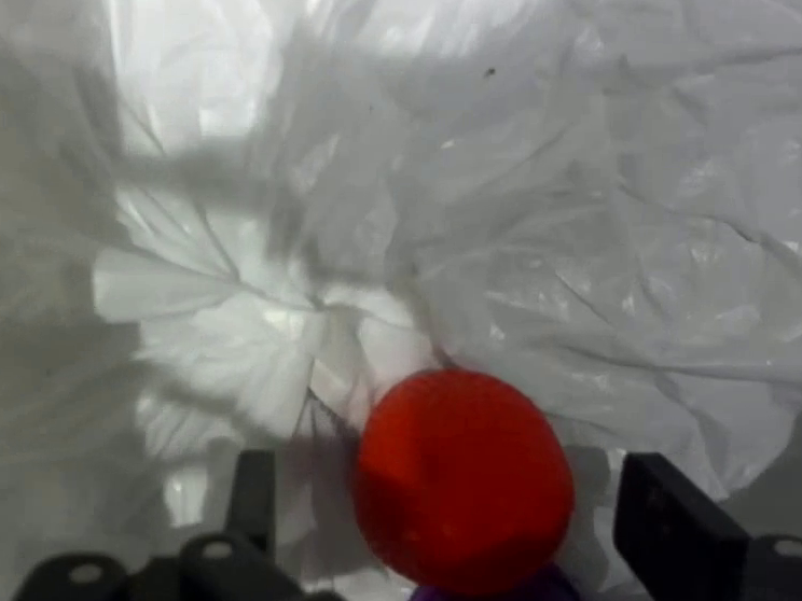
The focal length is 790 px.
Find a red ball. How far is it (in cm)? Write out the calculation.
Position in the image: (460, 480)
Opposite edges: (358, 456), (572, 509)
Size in pixels = sqrt((572 - 358)**2 + (509 - 456)**2) = 220 px
True size ~ 4.3 cm
Distance from the camera = focal length * true size / size in pixels = 790 * 4.3 / 220 = 15.4 cm
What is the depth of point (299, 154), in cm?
16.0
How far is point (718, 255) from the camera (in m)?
0.17
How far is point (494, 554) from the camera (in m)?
0.15
